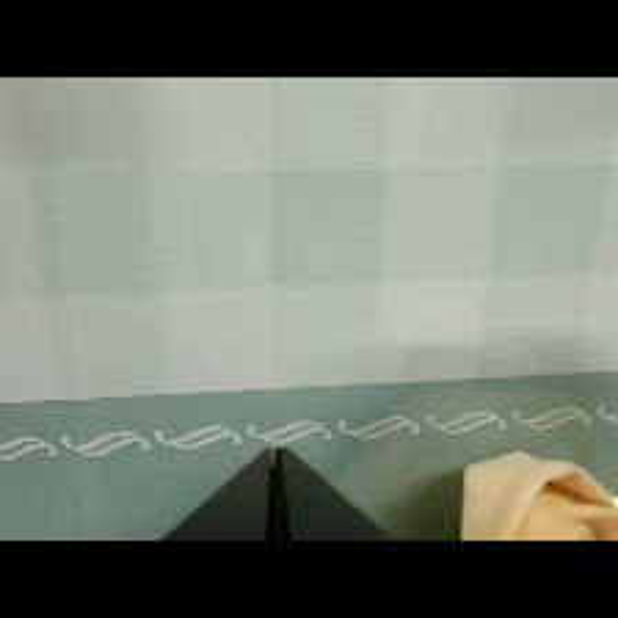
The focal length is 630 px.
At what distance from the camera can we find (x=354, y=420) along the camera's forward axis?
26.4 centimetres

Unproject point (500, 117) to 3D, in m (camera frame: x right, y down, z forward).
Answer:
(0.083, -0.081, 0.226)

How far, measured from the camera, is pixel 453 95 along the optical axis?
221mm

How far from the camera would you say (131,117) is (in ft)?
0.699

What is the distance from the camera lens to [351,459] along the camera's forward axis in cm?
27.0

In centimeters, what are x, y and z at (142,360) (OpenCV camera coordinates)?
(-4.9, 0.6, 24.6)

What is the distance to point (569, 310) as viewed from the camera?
10.14 inches

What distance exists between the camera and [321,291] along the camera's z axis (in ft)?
0.798

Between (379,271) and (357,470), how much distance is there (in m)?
0.087

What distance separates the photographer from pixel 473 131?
22.7cm

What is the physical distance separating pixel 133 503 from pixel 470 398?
0.148 meters

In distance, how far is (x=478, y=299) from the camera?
251mm

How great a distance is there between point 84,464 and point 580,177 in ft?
0.731

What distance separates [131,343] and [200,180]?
0.067m

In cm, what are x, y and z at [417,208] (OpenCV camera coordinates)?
(5.6, -5.0, 23.5)

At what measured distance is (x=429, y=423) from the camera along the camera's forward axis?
26.9 cm

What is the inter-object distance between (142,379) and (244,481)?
0.096 meters

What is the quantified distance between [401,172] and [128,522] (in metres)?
0.178
